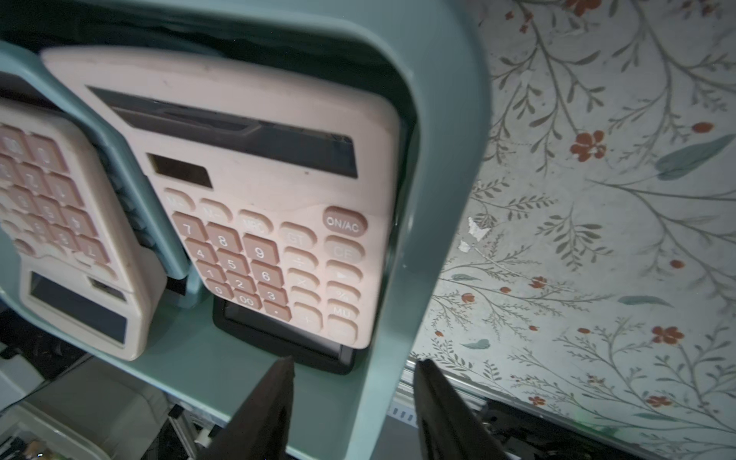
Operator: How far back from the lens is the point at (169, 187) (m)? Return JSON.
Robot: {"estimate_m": 0.124}
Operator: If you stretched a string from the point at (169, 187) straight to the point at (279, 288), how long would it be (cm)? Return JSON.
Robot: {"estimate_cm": 7.2}
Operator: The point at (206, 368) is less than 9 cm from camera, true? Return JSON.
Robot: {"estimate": false}
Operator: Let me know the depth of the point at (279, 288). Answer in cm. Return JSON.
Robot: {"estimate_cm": 14.7}
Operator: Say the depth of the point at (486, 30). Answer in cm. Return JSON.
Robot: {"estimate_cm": 15.6}
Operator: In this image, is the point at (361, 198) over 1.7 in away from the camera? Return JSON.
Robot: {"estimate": true}
